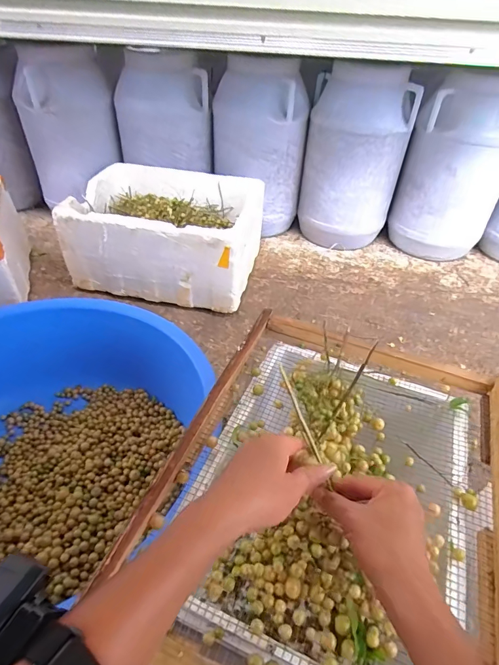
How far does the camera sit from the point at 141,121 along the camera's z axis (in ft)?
4.474

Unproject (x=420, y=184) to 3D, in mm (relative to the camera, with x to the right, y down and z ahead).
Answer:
(638, -552, 1463)

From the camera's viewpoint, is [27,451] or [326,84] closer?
[27,451]

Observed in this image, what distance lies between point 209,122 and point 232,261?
24.75 inches

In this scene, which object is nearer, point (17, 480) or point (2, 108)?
point (17, 480)

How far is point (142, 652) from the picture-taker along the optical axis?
25.6cm

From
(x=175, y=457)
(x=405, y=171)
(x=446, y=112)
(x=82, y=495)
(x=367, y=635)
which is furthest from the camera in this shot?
(x=405, y=171)

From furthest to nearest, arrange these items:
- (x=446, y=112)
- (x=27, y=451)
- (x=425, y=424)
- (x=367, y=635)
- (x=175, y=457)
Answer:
(x=446, y=112)
(x=27, y=451)
(x=425, y=424)
(x=175, y=457)
(x=367, y=635)

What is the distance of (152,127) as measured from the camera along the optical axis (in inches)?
54.05

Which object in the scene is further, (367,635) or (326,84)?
(326,84)

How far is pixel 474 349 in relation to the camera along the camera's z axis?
50.85 inches

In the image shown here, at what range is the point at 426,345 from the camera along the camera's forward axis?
4.269 ft

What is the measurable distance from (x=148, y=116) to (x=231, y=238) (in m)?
0.602

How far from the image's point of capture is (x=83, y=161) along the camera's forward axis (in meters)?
1.444

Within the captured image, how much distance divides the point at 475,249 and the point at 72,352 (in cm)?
163.6

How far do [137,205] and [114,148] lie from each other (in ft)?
0.961

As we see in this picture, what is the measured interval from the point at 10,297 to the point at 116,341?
402mm

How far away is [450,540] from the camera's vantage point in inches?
20.57

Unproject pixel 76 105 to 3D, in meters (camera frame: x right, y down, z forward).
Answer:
(-0.580, -0.763, 1.316)

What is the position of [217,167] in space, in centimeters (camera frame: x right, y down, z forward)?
(-12.8, -65.4, 154.9)

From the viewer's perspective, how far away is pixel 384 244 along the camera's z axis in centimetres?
172.4

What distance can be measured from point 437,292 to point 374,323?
1.071 feet

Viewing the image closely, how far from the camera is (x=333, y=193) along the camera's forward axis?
1502 millimetres
